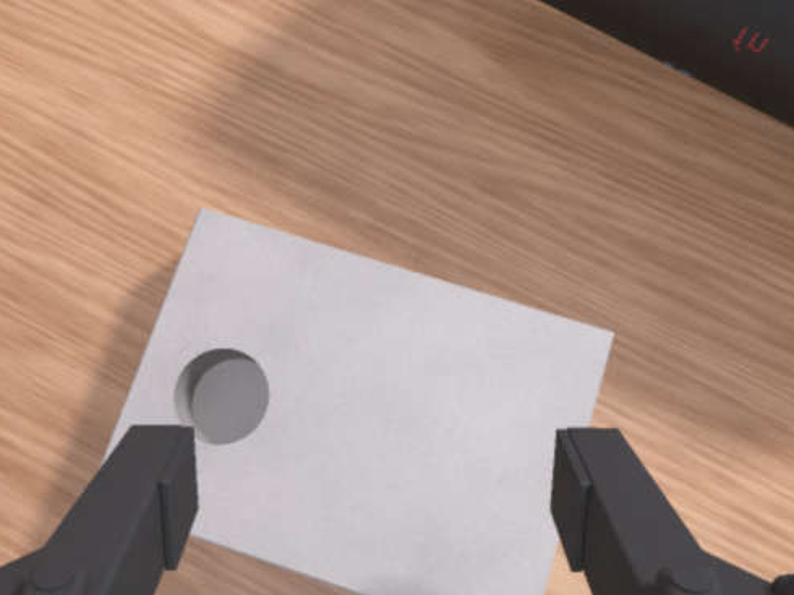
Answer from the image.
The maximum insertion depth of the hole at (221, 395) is 1.5 cm.
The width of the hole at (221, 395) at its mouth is 2.0 cm.
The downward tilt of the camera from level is 77 degrees.
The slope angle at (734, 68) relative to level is 90 degrees.
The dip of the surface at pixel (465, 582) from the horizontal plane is 0 degrees.
